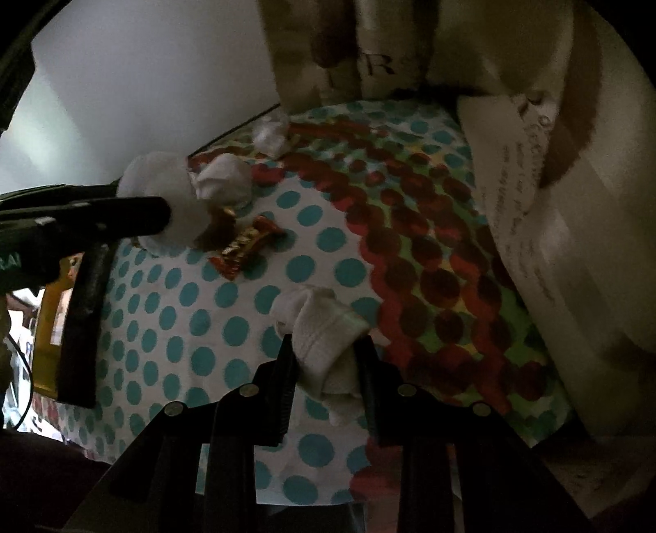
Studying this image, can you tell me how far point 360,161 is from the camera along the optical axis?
9.77 inches

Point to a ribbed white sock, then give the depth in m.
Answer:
(324,328), 0.100 m

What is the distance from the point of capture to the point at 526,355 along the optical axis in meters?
0.131

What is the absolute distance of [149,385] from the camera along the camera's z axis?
0.167 meters

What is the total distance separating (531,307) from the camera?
116mm

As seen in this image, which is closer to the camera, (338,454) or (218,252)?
(338,454)

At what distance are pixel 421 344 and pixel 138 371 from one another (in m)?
0.248

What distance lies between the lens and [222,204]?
231 mm

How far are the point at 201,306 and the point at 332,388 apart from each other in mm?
154

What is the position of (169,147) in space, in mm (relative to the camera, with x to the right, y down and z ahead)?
(-270, -208, 336)

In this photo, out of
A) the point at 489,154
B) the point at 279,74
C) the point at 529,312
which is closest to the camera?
the point at 529,312

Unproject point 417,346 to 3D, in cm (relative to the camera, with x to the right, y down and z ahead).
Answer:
(5.9, 5.1, 15.2)

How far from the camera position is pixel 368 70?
0.817 feet

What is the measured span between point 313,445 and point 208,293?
14.9cm

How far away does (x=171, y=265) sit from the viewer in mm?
230

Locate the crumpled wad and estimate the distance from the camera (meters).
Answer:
(271, 131), 0.261 meters

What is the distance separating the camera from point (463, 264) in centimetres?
17.3

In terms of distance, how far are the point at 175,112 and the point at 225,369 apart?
0.380m

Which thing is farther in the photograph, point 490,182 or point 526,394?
point 490,182
